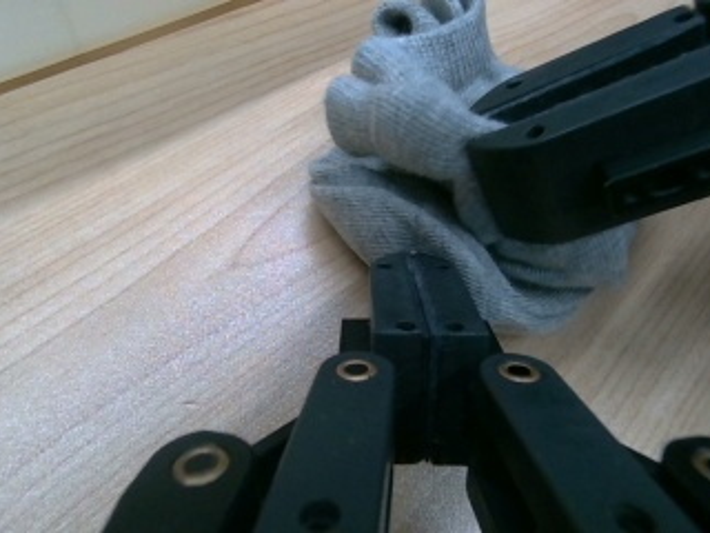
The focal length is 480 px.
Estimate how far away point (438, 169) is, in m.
0.091
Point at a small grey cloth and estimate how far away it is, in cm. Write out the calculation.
Position in the image: (391, 185)
Opposite edges: (361, 45), (551, 330)
Span in pixels = sqrt((551 - 361)^2 + (330 - 45)^2) = 343 px
Physical span ≈ 7.5 cm
Distance from the camera = focal length * physical span / span in pixels = 480 * 7.5 / 343 = 10.5 cm
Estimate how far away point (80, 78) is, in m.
0.142
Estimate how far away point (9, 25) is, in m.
0.122
